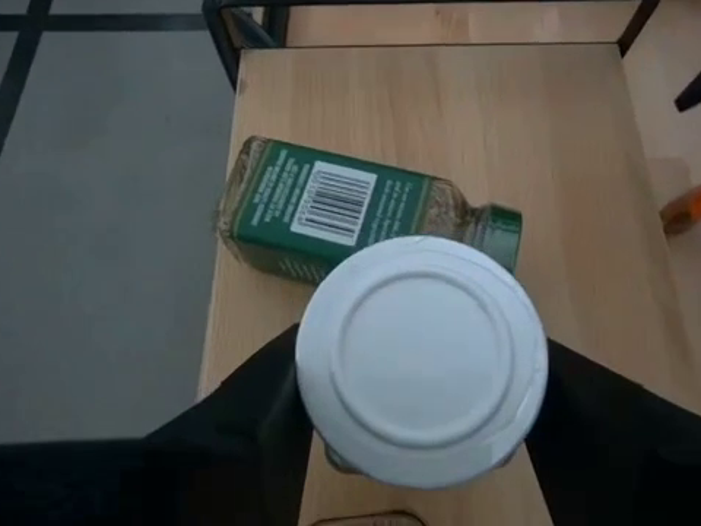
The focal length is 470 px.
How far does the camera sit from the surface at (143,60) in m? 1.46
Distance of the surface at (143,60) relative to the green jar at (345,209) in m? 1.55
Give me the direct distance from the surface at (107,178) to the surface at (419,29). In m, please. 1.15
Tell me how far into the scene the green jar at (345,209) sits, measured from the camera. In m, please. 0.16
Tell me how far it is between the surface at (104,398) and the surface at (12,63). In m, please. 1.08
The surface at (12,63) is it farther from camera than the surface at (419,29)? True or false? true
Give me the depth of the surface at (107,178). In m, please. 1.33
